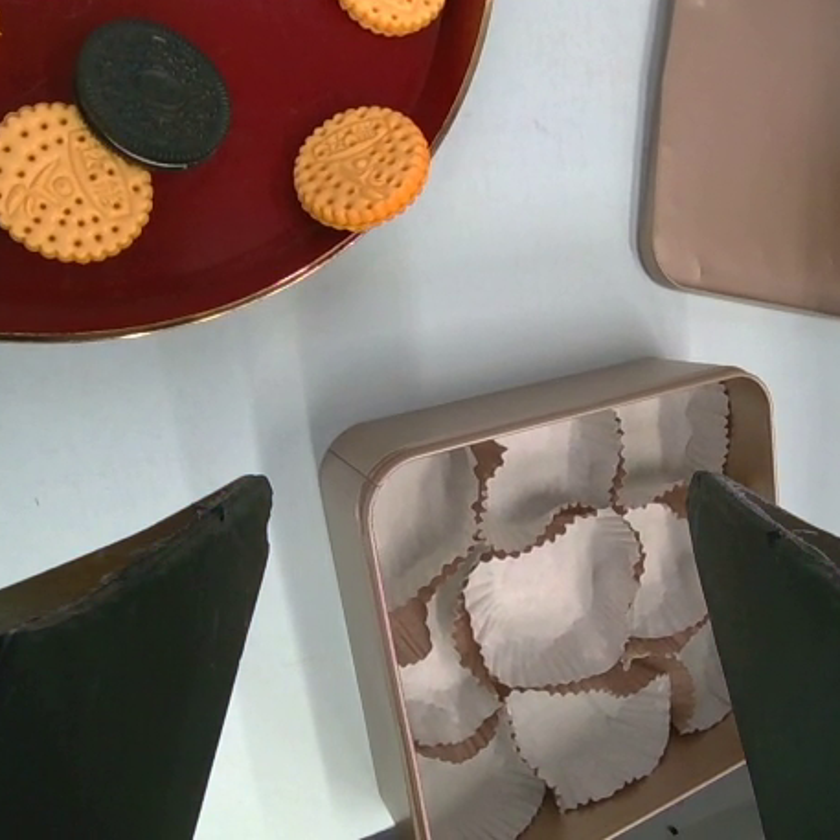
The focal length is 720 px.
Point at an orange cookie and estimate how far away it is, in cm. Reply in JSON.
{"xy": [72, 201], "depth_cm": 22.7}
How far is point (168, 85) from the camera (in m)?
0.229
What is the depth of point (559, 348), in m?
0.331
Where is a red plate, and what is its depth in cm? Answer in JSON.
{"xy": [228, 238], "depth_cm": 25.6}
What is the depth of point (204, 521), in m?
0.117
